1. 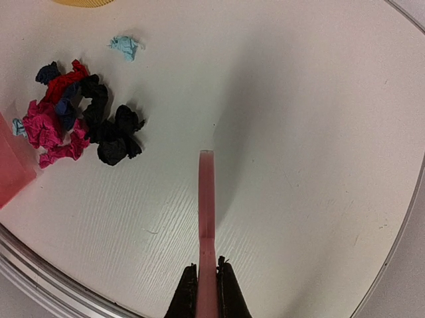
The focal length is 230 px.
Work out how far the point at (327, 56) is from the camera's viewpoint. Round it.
I'd estimate 0.28 meters.
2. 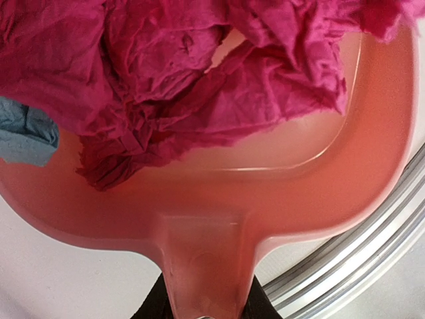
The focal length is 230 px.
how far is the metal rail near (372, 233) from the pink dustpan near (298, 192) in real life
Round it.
Roughly 0.17 meters in a straight line.
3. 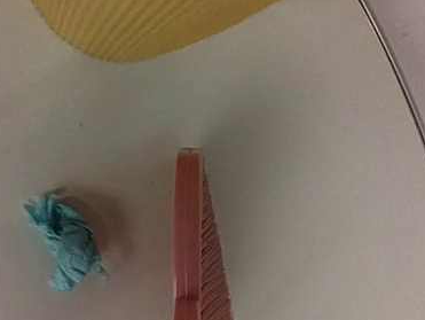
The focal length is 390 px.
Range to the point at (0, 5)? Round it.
0.18 meters, roughly.
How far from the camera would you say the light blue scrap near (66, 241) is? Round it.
It's roughly 0.18 meters from the lens.
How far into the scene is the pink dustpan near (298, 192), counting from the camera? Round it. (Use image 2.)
Approximately 0.07 meters.
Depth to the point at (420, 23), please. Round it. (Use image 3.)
About 0.35 meters from the camera.
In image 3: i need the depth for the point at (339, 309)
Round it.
About 0.29 meters.
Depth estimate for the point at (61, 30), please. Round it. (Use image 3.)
The point at (61, 30) sits about 0.19 meters away.
